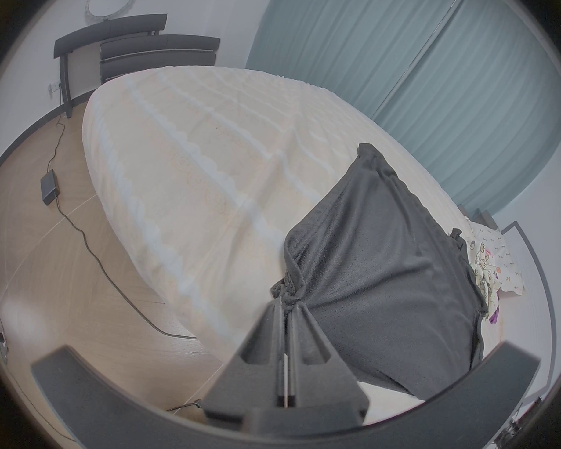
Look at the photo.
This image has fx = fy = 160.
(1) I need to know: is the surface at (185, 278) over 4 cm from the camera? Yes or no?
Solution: yes
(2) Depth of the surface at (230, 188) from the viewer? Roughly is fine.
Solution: about 14 cm
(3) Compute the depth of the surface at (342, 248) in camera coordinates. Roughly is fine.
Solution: about 14 cm
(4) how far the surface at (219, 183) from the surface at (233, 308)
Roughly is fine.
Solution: about 10 cm
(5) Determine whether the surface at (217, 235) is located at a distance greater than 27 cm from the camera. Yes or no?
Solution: no
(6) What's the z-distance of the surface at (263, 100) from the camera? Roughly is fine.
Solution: about 29 cm
